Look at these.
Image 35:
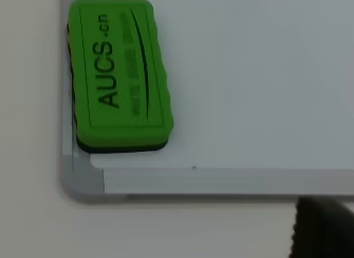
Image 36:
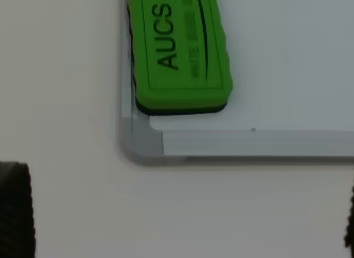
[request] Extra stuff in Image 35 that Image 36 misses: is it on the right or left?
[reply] right
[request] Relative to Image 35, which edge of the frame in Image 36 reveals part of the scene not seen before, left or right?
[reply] left
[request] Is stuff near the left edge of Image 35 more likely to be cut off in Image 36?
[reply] no
